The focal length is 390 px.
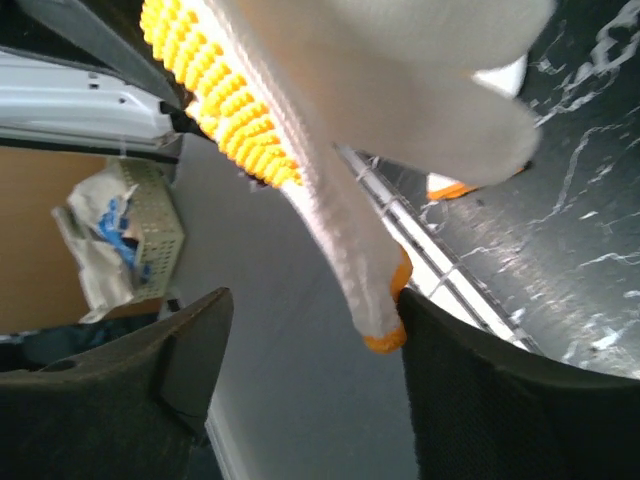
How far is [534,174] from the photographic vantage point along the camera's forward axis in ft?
0.92

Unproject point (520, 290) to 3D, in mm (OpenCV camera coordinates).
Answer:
(149, 34, 290)

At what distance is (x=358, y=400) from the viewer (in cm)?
41.9

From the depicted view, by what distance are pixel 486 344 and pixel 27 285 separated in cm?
126.2

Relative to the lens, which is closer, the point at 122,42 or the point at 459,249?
the point at 122,42

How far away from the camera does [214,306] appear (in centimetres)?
12.2

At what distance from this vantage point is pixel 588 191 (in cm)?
25.5

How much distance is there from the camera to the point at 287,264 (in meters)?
0.51

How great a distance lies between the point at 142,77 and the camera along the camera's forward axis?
0.365 ft

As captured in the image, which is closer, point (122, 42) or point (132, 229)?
point (122, 42)

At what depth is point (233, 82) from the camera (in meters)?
0.09

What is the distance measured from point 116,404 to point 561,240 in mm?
287

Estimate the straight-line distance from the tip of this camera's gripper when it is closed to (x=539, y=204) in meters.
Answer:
0.21

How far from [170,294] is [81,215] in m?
0.23

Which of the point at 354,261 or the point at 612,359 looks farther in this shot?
the point at 612,359

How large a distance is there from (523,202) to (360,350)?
0.22m

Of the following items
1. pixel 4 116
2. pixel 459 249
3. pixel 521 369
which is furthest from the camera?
pixel 4 116

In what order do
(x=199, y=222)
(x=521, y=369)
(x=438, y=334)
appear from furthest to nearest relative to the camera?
(x=199, y=222) → (x=438, y=334) → (x=521, y=369)

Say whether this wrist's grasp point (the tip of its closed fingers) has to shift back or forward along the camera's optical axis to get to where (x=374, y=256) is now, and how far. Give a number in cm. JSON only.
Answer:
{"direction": "back", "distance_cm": 3.5}

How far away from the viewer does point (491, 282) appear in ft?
1.01

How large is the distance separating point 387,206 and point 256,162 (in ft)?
0.94

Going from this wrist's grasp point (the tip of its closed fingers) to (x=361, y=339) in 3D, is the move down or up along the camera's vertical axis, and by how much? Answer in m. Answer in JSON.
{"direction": "down", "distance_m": 0.081}

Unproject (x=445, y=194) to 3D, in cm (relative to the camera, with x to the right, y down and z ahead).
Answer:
(10.3, -4.1, 32.3)

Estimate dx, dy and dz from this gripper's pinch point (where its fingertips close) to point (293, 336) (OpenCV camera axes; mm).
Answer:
(-32, 99, 354)

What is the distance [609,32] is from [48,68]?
1.479 ft

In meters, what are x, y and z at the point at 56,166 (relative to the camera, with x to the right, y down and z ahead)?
(-0.518, -0.152, 0.760)

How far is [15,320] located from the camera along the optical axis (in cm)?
111.9
